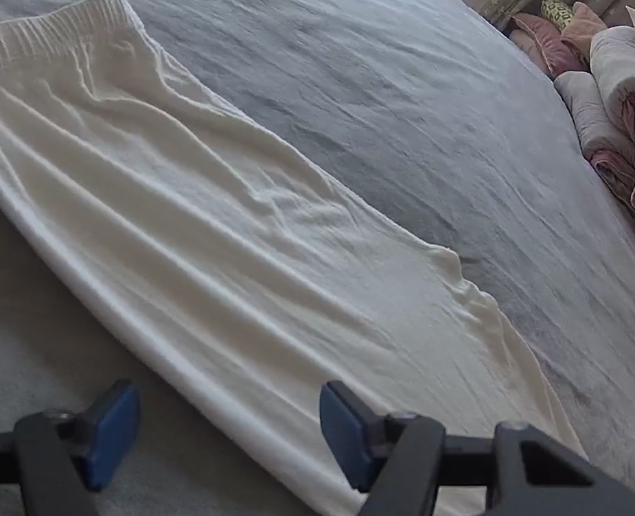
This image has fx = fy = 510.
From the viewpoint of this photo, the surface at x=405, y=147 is 40.0 centimetres away.
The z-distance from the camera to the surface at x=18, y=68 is 17.5 centimetres.
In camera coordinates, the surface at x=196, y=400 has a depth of 16.1 centimetres.
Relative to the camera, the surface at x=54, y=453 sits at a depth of 7.8 centimetres.
